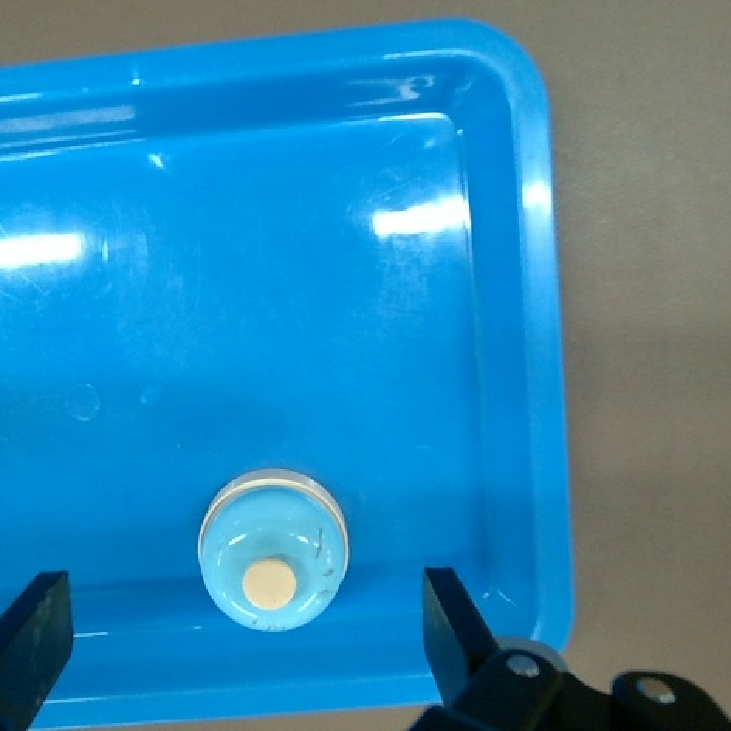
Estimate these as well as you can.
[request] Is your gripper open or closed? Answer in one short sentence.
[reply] My gripper is open.
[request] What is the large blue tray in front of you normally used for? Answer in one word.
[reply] Carrying
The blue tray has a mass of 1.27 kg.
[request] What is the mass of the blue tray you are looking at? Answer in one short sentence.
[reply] The blue tray has a mass of 1.27 kg.
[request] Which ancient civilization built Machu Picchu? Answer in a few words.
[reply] The Inca civilization
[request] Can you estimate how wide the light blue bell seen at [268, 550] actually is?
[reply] Approximately 6.1 cm
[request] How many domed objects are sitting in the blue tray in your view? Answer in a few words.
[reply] Just one
